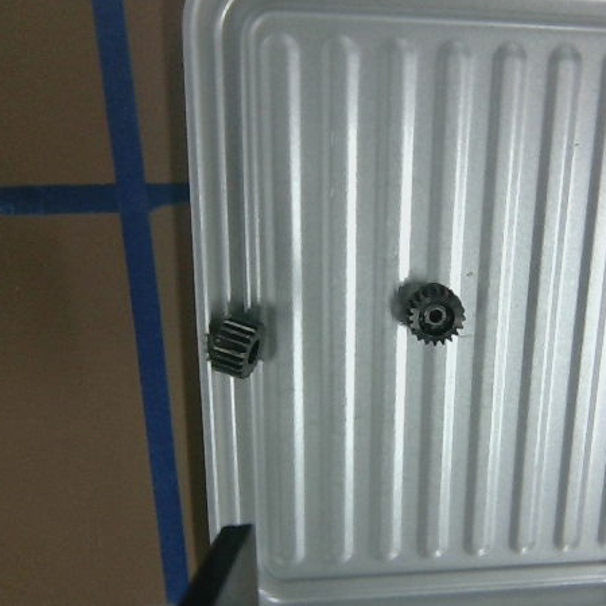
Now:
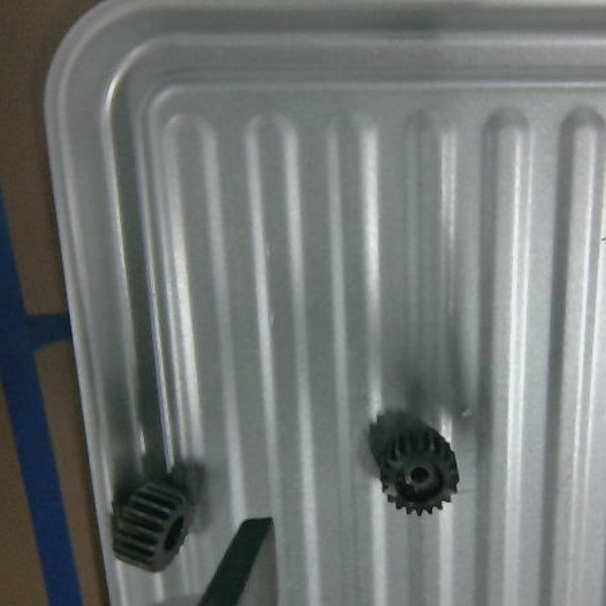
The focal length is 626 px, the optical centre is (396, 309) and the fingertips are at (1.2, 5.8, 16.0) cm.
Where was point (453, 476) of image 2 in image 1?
[461, 316]
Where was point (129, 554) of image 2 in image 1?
[223, 367]
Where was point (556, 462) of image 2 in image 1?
[535, 315]
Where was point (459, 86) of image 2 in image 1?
[477, 24]
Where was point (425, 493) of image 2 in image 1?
[439, 329]
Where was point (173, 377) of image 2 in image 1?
[254, 237]
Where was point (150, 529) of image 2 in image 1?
[237, 350]
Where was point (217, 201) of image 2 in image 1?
[297, 101]
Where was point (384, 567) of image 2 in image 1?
[403, 394]
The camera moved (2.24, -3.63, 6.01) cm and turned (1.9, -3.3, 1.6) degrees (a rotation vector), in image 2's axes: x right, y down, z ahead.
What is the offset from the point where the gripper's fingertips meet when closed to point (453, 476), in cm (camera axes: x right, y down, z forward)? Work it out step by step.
Same point in image 1: (461, 316)
Lens distortion: small
With the camera's turn undone = (461, 316) rotated by (-1.9, 3.3, -1.6) degrees = (498, 335)
Disparity in y = 335 - 476 = -141 px
Pixels from centre = 335 - 309 = 26 px
Depth = (focal length * move down - pixels from centre * move ahead) / disparity = (626 * (-3.63) - 26 * 6.01) / (-141) = (-2272.38 - 156.26) / (-141) = -2428.64 / (-141) = 17.2 cm
Right of the camera = (x - centre x) * depth / focal length = (453 - 396) * 17.2 / 626 = 1.6 cm
Down from the camera = (y - centre y) * depth / focal length = (476 - 309) * 17.2 / 626 = 4.6 cm
Offset = (right, down, depth) - fingertips = (1.6, 4.6, 17.2) - (1.2, 5.8, 16.0) = (0.4, -1.2, 1.2) cm
Would the fingertips close on that exact spot? maybe
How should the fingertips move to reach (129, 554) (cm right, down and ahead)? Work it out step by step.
Same point in image 1: (223, 367)
Lens distortion: small
With the camera's turn undone = (223, 367) rotated by (-1.9, 3.3, -1.6) degrees = (263, 391)
Disparity in y = 391 - 554 = -163 px
Pixels from centre = 391 - 309 = 82 px
Depth = (focal length * move down - pixels from centre * move ahead) / disparity = (626 * (-3.63) - 82 * 6.01) / (-163) = (-2272.38 - 492.82) / (-163) = -2765.2 / (-163) = 17.0 cm
Right of the camera = (x - centre x) * depth / focal length = (129 - 396) * 17.0 / 626 = -7.3 cm
Down from the camera = (y - centre y) * depth / focal length = (554 - 309) * 17.0 / 626 = 6.7 cm
Offset = (right, down, depth) - fingertips = (-7.3, 6.7, 17.0) - (1.2, 5.8, 16.0) = (-8.5, 0.9, 1.0) cm
Would the fingertips close on that exact spot? no
